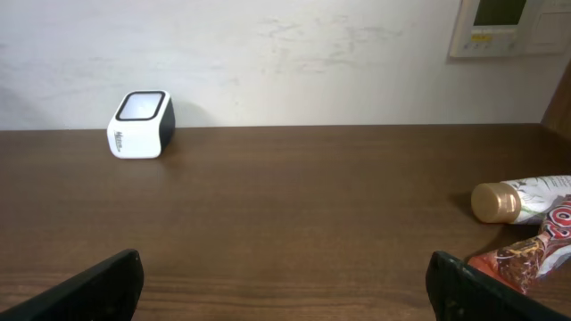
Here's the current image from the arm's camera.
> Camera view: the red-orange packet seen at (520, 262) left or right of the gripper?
Right for the red-orange packet seen at (520, 262).
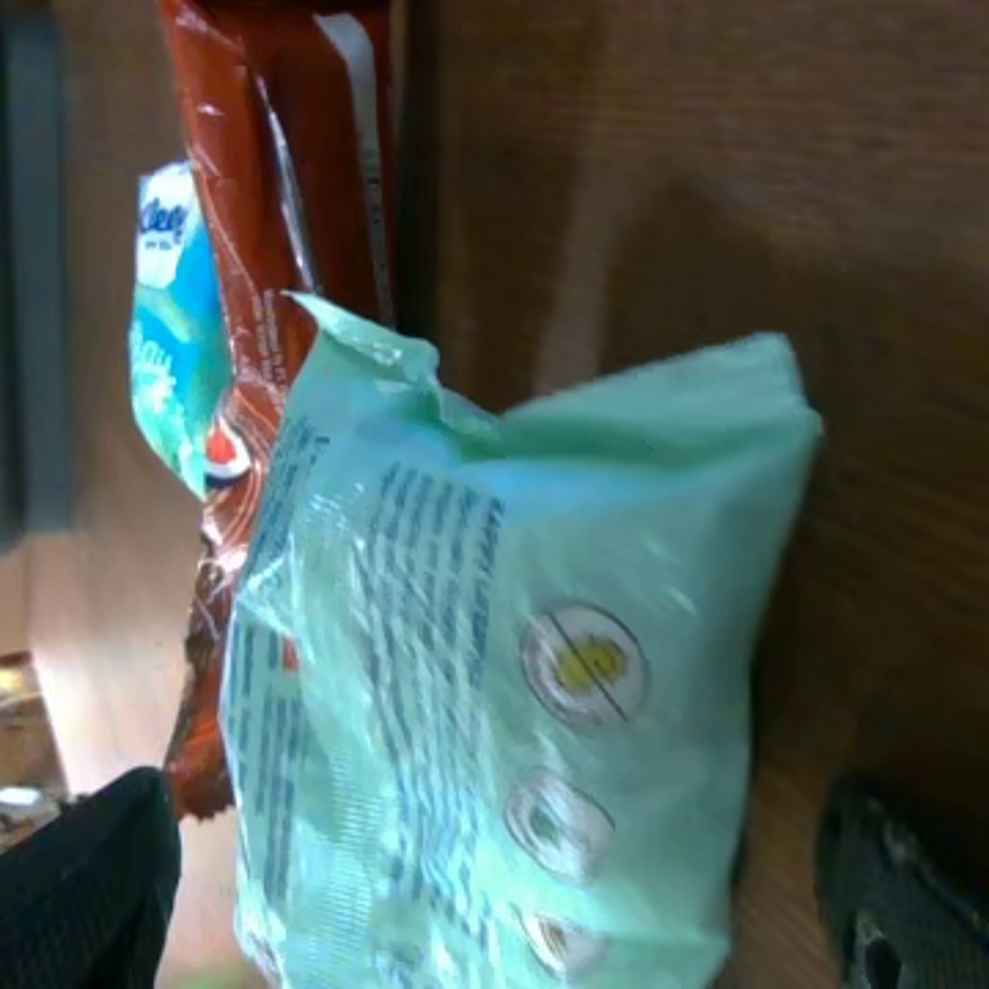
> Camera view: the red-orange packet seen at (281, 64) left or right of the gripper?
Left for the red-orange packet seen at (281, 64).
